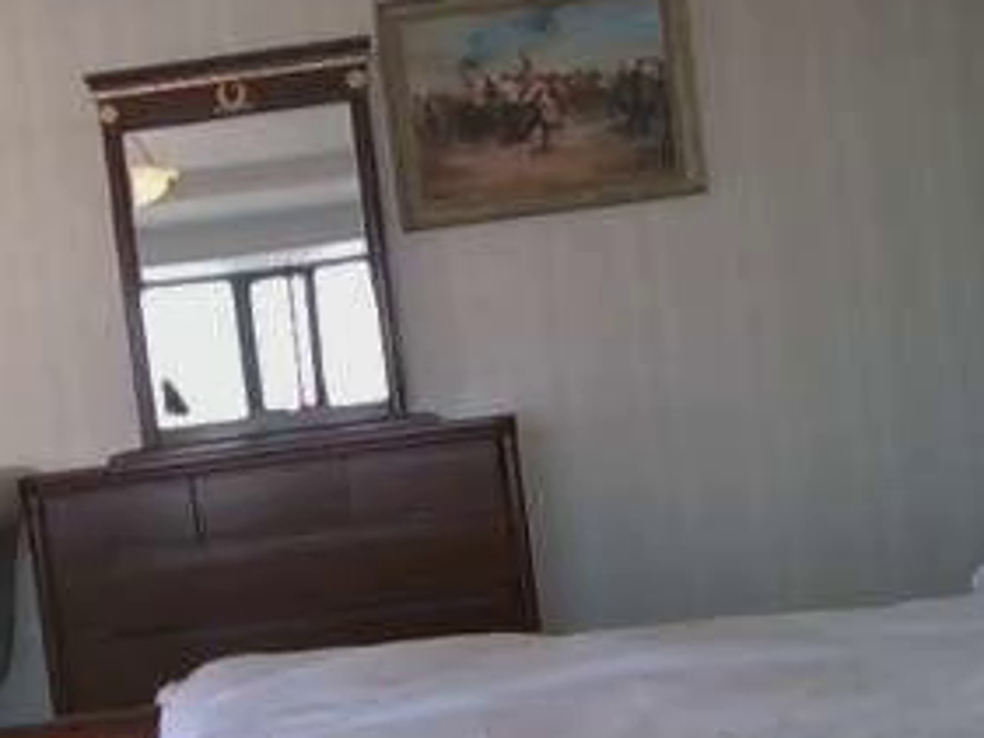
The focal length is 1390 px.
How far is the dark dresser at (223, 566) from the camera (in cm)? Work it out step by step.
True size ≈ 113.0 cm
Edges: (41, 594), (522, 522)
Size in the image = sqrt((522 - 41)^2 + (594 - 522)^2) = 486 px
Depth = focal length * true size / size in the image = 1390 * 113.0 / 486 = 323.2 cm
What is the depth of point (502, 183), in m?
3.643
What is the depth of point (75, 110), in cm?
366.9
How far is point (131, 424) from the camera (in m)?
3.696
